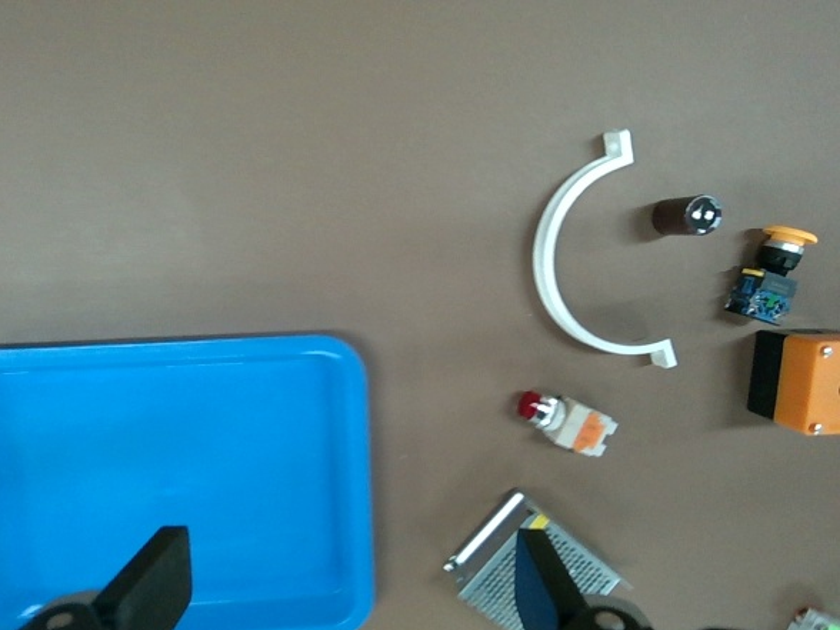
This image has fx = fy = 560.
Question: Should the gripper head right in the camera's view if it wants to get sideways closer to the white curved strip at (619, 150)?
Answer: Yes.

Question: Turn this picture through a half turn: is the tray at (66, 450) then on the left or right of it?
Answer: Right.

